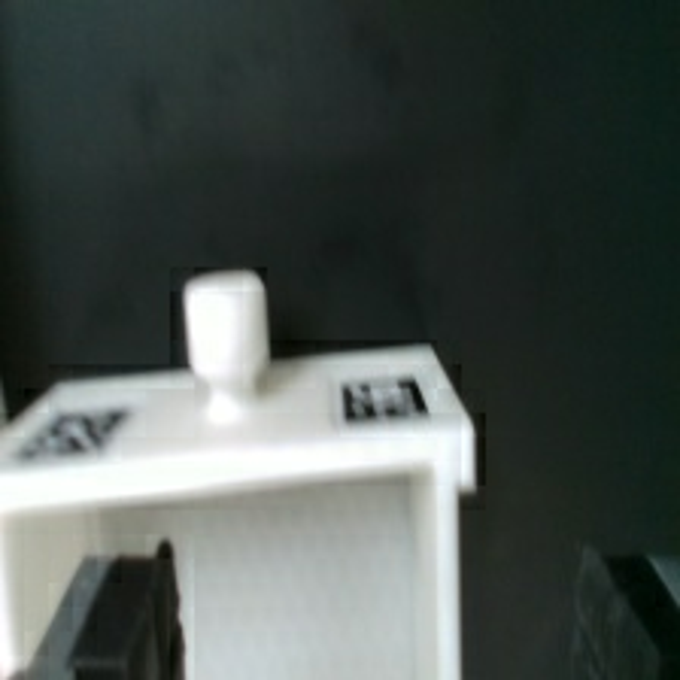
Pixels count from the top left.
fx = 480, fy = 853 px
In the real scene, the spot at pixel (x=635, y=286) and the spot at pixel (x=214, y=563) are separated by 5.5 inches, point to point.
The camera is separated from the spot at pixel (x=529, y=475) by 6.1 inches.
Seen from the camera, the spot at pixel (x=326, y=569) lies at a depth of 6.2 inches.
From the look of it, the spot at pixel (x=159, y=250) is 5.5 inches from the camera.
The vector from the spot at pixel (x=350, y=141) to the spot at pixel (x=159, y=250) has a length of 2.3 inches.
A straight line from the spot at pixel (x=529, y=475) to the spot at pixel (x=144, y=286) would be 4.9 inches long.
